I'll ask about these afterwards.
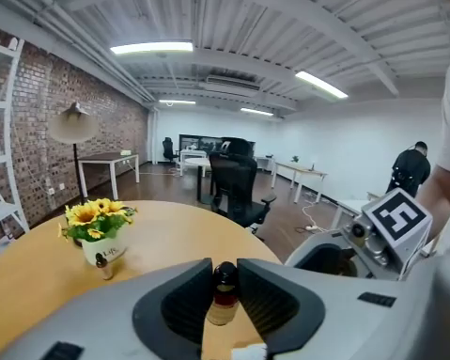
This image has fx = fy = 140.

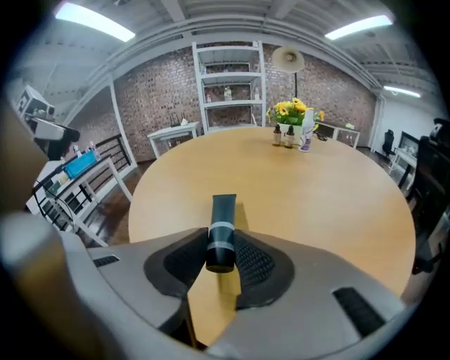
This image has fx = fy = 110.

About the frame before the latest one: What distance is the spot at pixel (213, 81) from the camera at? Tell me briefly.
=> Somewhere near 328 cm.
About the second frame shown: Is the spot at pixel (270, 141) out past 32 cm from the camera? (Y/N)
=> Y
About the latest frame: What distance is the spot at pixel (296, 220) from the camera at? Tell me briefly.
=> Estimated at 13 cm.
